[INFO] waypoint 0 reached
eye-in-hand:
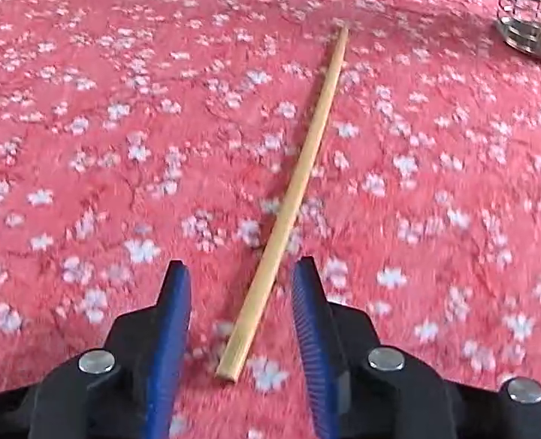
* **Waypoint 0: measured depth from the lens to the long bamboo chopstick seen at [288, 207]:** 7.2 inches
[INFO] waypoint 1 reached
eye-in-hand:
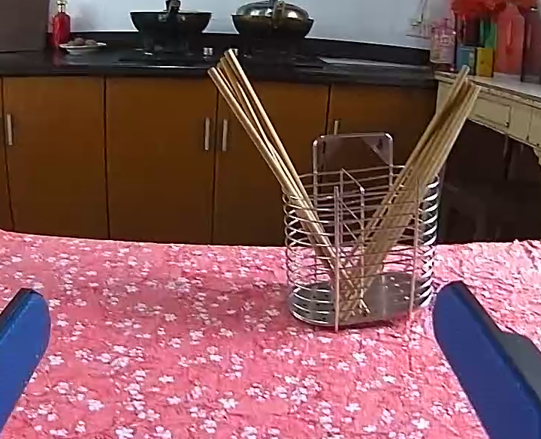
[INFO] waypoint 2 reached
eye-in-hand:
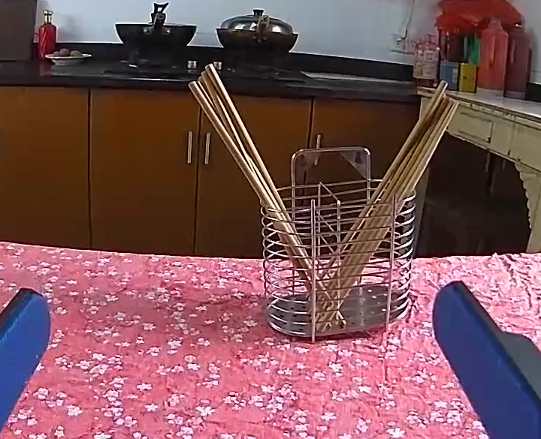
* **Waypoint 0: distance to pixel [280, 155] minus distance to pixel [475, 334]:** 2.3 inches
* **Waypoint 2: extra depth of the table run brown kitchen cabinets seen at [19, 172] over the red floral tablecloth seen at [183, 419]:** 44.7 inches
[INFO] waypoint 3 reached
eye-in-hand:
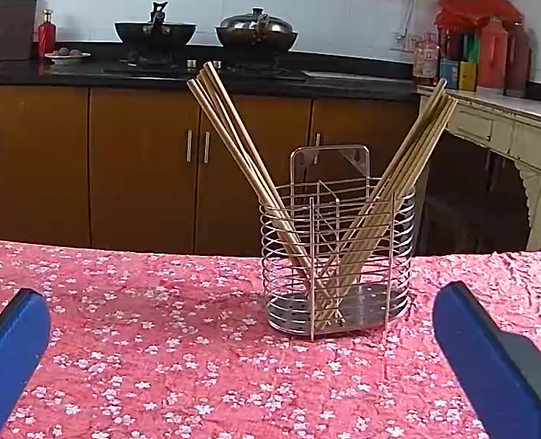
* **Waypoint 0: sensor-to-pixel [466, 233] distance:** 7.2 inches
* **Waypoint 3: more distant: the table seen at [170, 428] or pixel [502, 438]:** the table seen at [170, 428]
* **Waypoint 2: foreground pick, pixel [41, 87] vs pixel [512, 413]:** pixel [512, 413]
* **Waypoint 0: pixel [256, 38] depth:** 11.3 inches
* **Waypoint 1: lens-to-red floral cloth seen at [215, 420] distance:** 12.1 inches
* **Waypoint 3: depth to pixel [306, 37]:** 78.5 inches
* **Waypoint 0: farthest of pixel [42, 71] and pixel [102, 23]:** pixel [102, 23]
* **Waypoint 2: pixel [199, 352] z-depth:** 15.4 inches
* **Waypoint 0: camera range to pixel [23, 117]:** 8.3 inches
